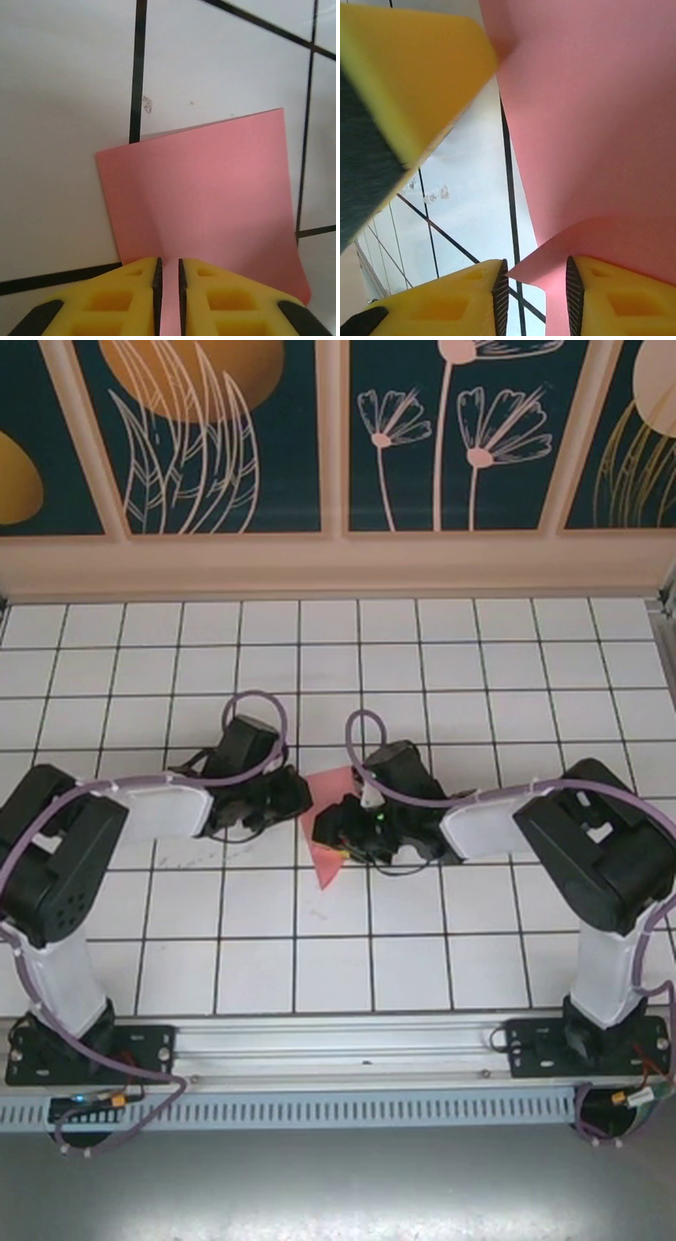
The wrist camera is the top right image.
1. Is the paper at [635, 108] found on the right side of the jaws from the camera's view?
yes
